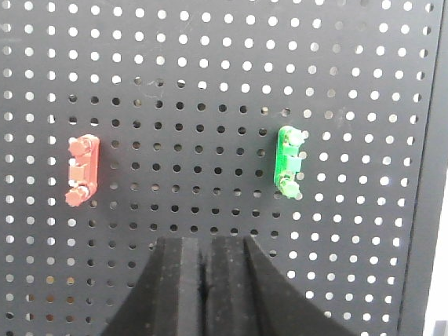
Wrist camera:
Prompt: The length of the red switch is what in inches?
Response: 1.9 inches

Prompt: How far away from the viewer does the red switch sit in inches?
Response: 10.7 inches

